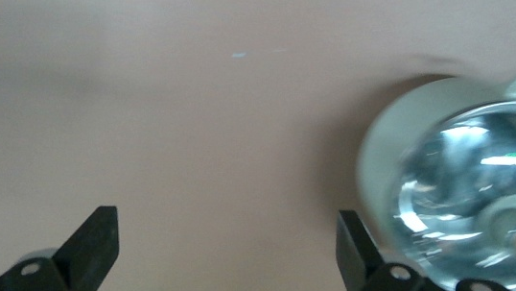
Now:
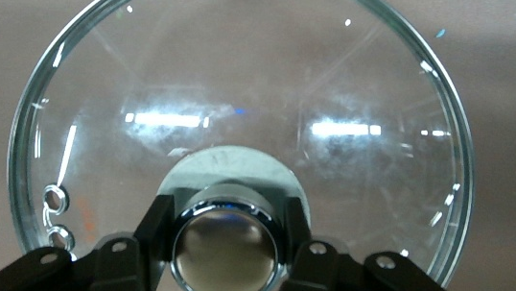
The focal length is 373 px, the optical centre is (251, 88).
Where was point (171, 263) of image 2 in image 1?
moved
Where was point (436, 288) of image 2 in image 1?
on the gripper
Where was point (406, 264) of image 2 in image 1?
on the gripper
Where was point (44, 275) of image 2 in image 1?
on the gripper
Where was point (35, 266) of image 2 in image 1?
on the gripper
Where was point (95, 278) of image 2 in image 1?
on the gripper
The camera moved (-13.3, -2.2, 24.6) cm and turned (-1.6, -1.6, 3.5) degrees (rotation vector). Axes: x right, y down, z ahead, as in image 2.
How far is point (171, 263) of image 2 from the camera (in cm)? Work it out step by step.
Same point in image 1: it moved, so can't triangulate
Estimated depth ≈ 13.7 cm
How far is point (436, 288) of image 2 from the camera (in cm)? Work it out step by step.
Same point in image 1: it moves with the camera, so can't triangulate
Estimated depth ≈ 9.7 cm
